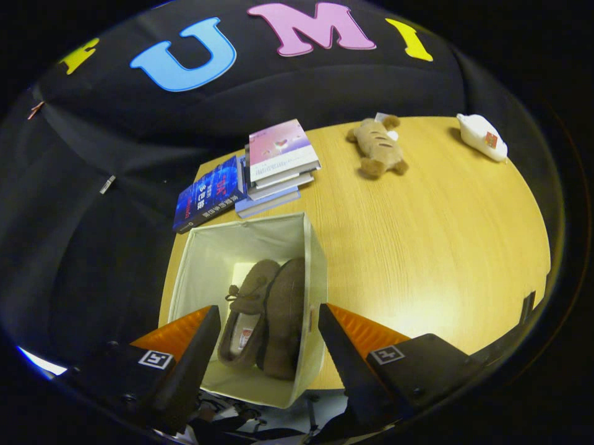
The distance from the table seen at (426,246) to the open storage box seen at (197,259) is 42.0 centimetres.
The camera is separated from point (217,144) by 72.9 centimetres.
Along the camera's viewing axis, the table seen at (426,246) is 33.7 centimetres out.
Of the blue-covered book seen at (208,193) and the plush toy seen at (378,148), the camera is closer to the plush toy.
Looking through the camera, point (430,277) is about 30.3 centimetres away.
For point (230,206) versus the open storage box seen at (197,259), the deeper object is point (230,206).
